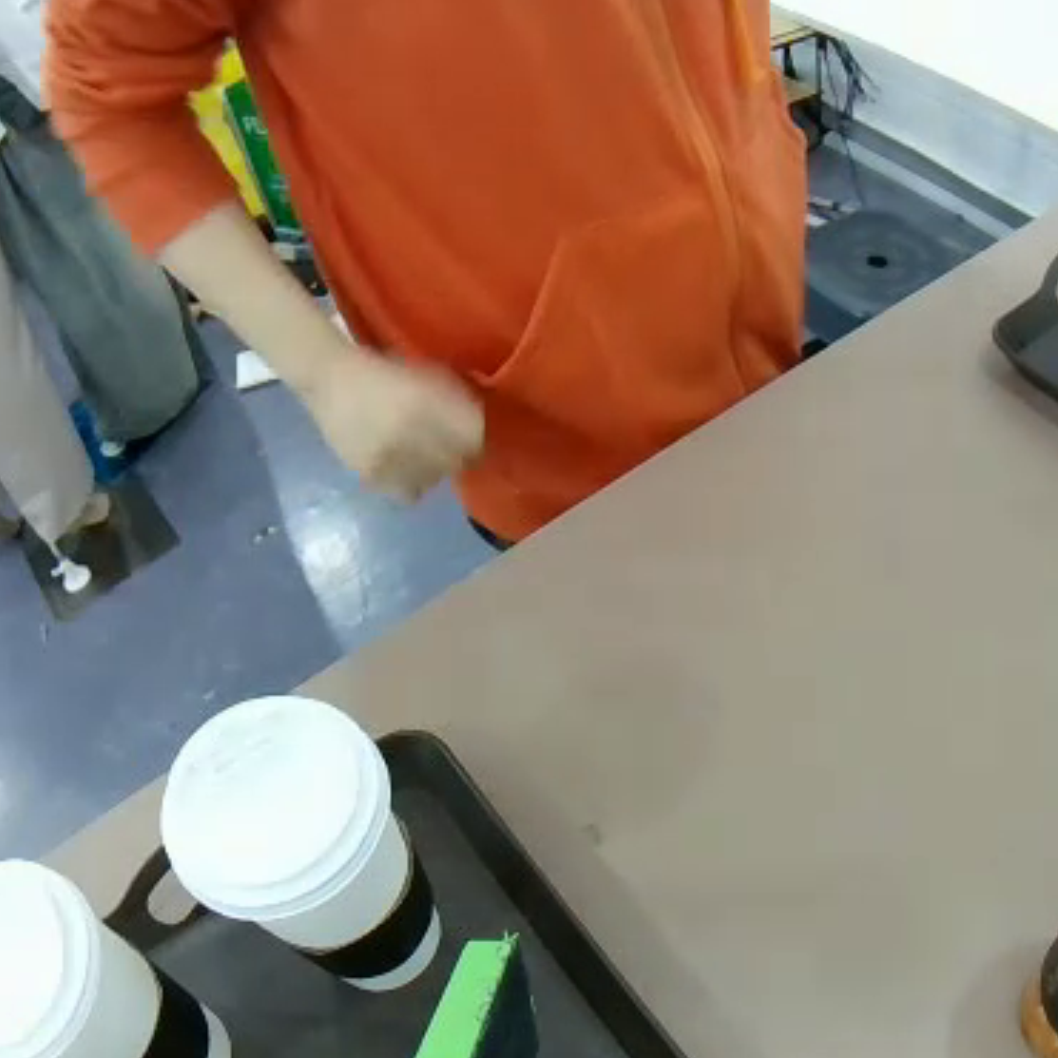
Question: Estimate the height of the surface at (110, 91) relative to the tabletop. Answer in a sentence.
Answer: Its height is 293 mm.

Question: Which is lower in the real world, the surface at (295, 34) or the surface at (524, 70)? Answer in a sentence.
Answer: It's the surface at (524, 70).

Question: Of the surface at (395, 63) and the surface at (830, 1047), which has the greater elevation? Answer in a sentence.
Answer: The surface at (395, 63) is higher.

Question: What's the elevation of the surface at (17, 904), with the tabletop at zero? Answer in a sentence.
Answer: Its height is 169 mm.

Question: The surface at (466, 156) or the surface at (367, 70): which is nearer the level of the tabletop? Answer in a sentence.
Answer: It's the surface at (466, 156).

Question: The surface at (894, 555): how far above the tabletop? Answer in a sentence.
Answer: It's 0 mm up.

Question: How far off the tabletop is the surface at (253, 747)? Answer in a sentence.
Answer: Its height is 173 mm.

